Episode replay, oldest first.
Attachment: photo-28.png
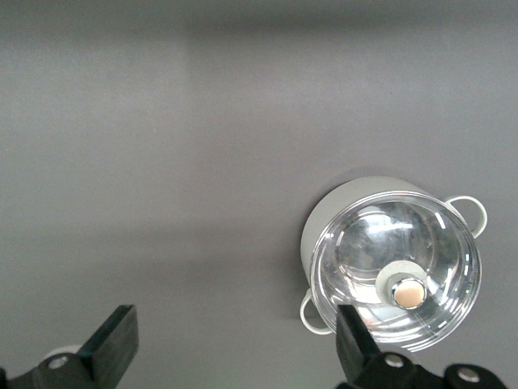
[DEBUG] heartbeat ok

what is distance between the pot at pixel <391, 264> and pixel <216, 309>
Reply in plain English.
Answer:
Roughly 34.9cm.
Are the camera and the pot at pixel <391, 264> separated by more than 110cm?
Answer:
no
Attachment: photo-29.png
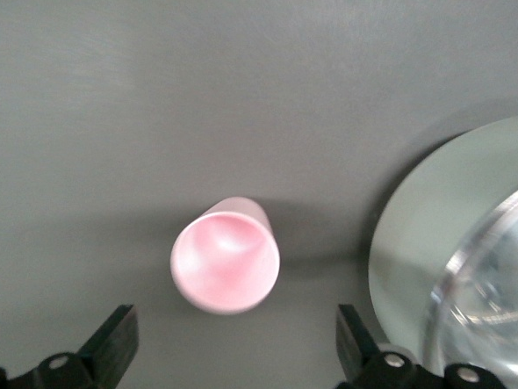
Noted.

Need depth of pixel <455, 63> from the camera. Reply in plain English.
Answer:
28.0cm, roughly.
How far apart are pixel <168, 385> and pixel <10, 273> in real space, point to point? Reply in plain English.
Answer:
They're about 20.2cm apart.
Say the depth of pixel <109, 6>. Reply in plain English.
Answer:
Approximately 27.8cm.
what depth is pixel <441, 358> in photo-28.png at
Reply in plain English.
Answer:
It's 65.7cm away.
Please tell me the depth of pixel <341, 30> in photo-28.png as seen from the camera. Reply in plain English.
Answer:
Estimated at 55.1cm.
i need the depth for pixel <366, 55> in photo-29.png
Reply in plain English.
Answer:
28.0cm.
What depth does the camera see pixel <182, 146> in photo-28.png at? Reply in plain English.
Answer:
It's roughly 59.3cm from the lens.
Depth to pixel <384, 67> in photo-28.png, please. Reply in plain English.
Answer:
It's roughly 56.0cm from the lens.
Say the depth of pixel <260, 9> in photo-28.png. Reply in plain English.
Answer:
Pixel <260, 9> in photo-28.png sits about 54.8cm away.
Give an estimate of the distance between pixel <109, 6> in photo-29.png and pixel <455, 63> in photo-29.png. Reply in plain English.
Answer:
They're about 28.9cm apart.
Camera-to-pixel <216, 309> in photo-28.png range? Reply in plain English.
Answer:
Its depth is about 65.0cm.
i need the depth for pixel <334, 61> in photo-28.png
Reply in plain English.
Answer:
Roughly 56.0cm.
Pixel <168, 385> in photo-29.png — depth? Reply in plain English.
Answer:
It's about 36.3cm away.
